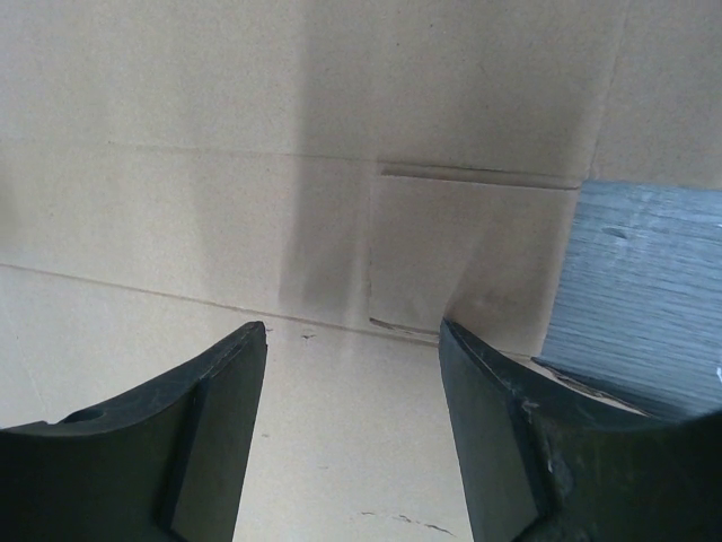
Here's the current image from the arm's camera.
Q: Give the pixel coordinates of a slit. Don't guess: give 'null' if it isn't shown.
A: column 474, row 173
